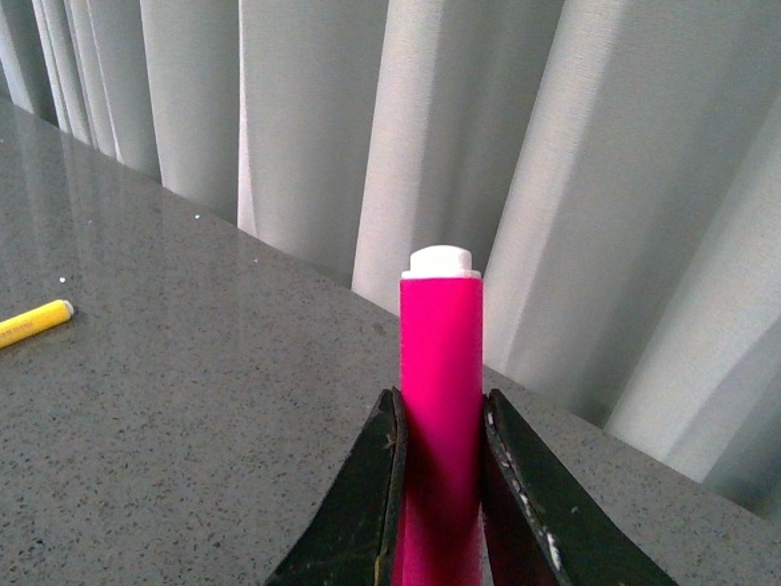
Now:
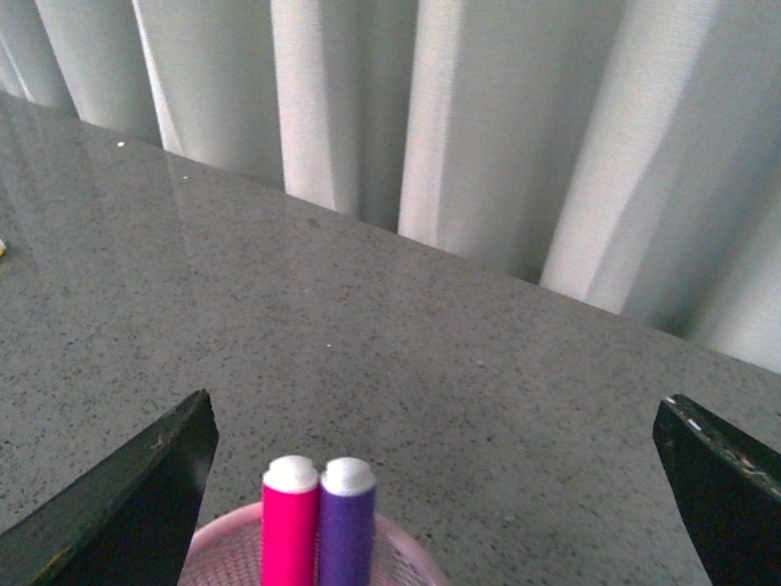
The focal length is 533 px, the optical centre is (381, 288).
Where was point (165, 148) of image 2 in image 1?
[240, 227]
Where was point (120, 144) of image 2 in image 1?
[197, 216]
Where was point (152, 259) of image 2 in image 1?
[214, 345]
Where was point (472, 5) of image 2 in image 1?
[586, 152]
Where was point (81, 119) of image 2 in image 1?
[164, 186]
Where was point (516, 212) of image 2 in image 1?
[593, 350]
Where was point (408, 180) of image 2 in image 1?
[486, 303]
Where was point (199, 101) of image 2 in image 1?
[283, 190]
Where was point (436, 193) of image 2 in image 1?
[514, 322]
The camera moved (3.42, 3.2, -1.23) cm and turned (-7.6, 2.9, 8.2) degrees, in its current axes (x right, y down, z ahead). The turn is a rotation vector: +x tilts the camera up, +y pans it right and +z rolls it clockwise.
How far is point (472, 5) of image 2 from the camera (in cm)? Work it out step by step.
In image 1: (586, 152)
Lens distortion: small
Corrected for the turn = (586, 152) rotated by (7.6, -2.9, -8.2) degrees = (537, 50)
Shift in x = 537 - 472 = 65 px
Pixels from centre = 537 - 381 = 156 px
Depth = (focal length × move right - pixels from centre × move ahead) / shift = (533 × 3.42 - 156 × (-1.23)) / 65 = (1822.86 - (-191.88)) / 65 = 2014.74 / 65 = 31.0 cm
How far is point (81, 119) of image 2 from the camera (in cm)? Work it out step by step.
In image 1: (164, 186)
Lens distortion: small
Corrected for the turn = (164, 186) rotated by (7.6, -2.9, -8.2) degrees = (106, 144)
Shift in x = 106 - 81 = 25 px
Pixels from centre = 106 - 381 = -275 px
Depth = (focal length × move right - pixels from centre × move ahead) / shift = (533 × 3.42 - (-275) × (-1.23)) / 25 = (1822.86 - 338.25) / 25 = 1484.61 / 25 = 59.4 cm
